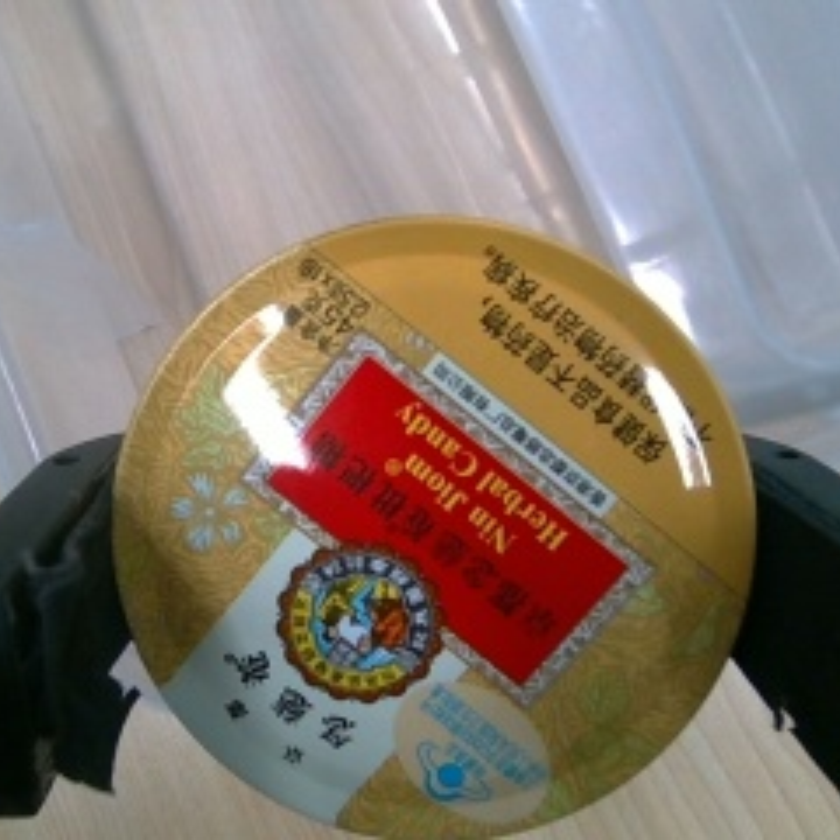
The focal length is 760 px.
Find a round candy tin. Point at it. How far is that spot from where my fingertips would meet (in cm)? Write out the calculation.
Where the fingertips would meet: at (408, 464), depth: about 11.2 cm
Round candy tin: at (435, 516), depth: about 7.4 cm
Forward = object depth - fingertip depth = 7.4 - 11.2 = -3.8 cm
Right of the fingertips: about 0.0 cm
Down from the fingertips: about 0.3 cm
Straight-line distance = sqrt(forward^2 + right^2 + down^2) = sqrt((-3.8)^2 + 0.0^2 + 0.3^2) = 3.8 cm
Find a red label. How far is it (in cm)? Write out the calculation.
Pixel: (397, 484)
Edge pixels: (315, 416), (574, 625)
Apparent size = sqrt((574 - 315)^2 + (625 - 416)^2) = 333 px
True size: about 3.3 cm
Depth = focal length * true size / apparent size = 760 * 3.3 / 333 = 7.5 cm
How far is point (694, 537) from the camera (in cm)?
7.3
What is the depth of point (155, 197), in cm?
24.0
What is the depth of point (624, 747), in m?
0.08
